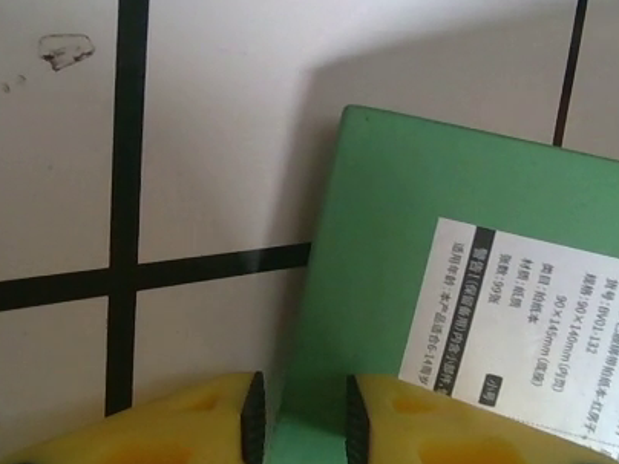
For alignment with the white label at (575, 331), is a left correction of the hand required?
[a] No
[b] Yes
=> a
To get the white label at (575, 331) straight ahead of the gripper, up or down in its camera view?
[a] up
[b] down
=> a
